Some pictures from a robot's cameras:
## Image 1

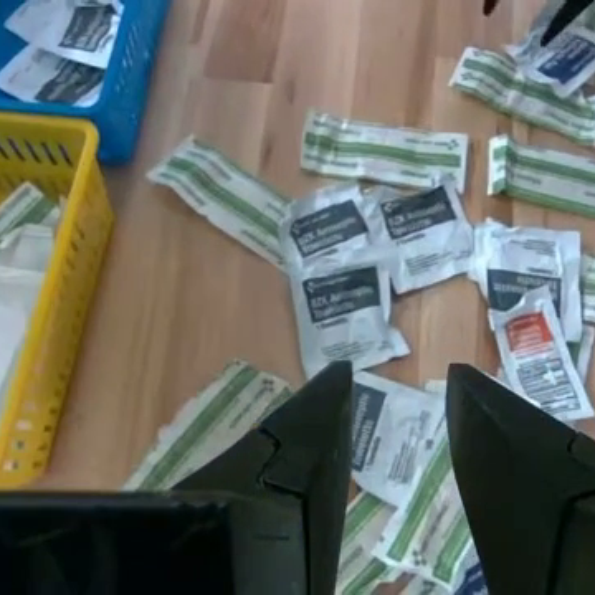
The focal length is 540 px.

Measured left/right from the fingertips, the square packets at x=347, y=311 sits sixteen millimetres to the left.
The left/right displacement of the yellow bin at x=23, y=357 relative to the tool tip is one hundred twenty-six millimetres to the left.
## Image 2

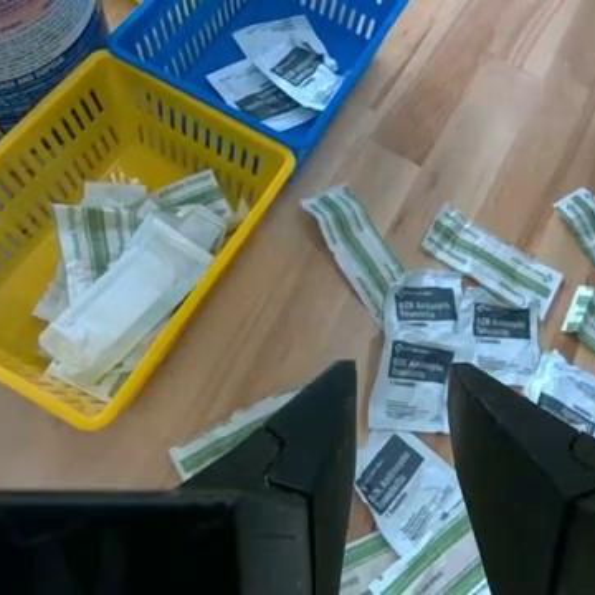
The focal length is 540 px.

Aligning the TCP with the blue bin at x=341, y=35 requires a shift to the left.
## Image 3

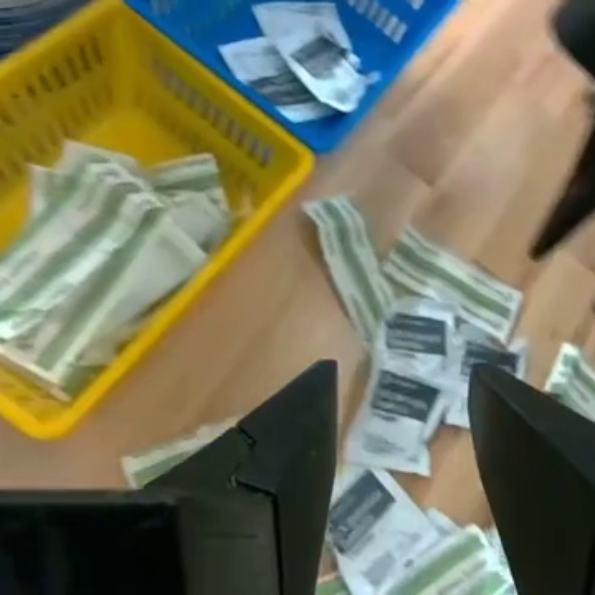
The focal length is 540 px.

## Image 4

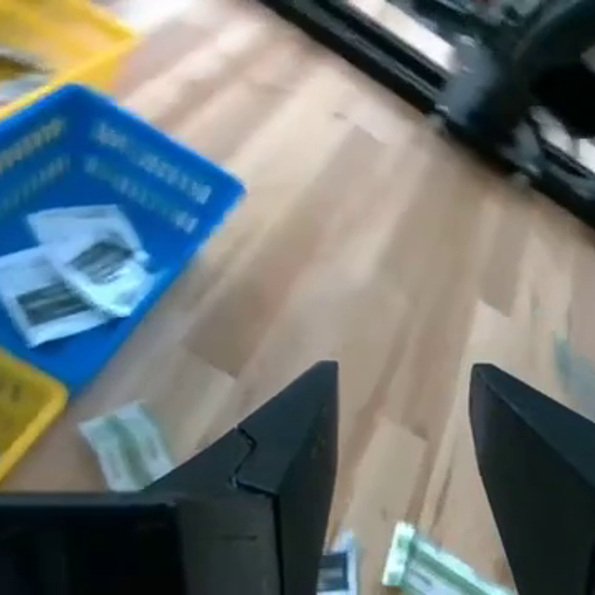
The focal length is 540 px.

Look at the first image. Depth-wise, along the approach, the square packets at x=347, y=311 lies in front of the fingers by one hundred thirty-four millimetres.
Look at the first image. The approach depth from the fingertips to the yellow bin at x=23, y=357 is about sixty-nine millimetres.
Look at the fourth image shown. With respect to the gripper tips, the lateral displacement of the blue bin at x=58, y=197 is one hundred eighty-eight millimetres to the left.
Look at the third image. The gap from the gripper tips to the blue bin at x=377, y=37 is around two hundred ninety-one millimetres.
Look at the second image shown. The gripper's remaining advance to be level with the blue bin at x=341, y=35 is two hundred ninety-nine millimetres.
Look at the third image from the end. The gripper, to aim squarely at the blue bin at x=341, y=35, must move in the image up.
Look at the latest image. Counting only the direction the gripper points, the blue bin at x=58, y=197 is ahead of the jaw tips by two hundred eighteen millimetres.
